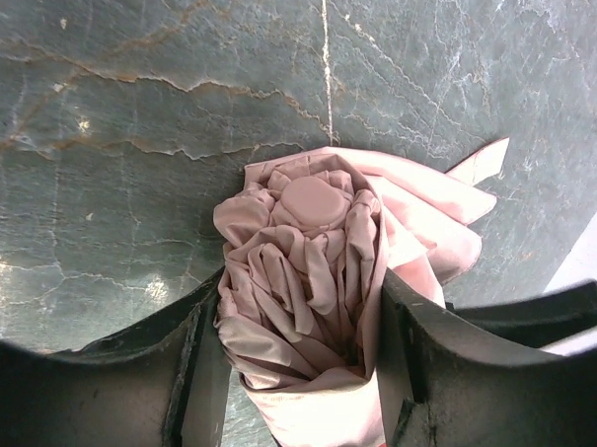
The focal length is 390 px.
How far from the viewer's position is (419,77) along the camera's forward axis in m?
0.182

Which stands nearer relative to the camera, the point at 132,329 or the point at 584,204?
the point at 132,329

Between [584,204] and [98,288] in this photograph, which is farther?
[584,204]

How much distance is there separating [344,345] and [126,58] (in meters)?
0.105

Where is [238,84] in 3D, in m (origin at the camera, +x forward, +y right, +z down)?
(0.125, -0.019, -0.045)

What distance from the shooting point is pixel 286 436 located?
145 mm

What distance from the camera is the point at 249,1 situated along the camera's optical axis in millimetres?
115

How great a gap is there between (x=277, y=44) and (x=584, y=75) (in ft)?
1.089

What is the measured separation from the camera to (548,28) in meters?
0.243

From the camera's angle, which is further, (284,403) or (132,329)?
(284,403)

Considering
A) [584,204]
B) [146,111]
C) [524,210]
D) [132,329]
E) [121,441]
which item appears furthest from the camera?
[584,204]

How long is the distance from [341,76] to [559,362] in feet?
0.435

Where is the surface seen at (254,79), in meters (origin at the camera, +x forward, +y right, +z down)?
(0.128, -0.015, -0.048)

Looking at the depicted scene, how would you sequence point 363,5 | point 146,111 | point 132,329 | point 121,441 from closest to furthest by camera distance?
point 121,441
point 132,329
point 146,111
point 363,5

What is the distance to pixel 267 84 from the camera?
132 mm

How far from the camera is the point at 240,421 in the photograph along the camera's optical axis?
0.219 meters

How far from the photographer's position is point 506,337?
7.46 inches

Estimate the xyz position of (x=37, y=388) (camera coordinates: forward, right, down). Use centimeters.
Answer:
(4.4, -2.9, 1.9)

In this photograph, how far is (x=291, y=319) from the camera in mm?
121

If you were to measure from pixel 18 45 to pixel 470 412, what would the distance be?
11.7 cm

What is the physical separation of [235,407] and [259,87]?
0.167 meters

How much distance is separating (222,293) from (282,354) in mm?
26

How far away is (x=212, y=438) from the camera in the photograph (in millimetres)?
108
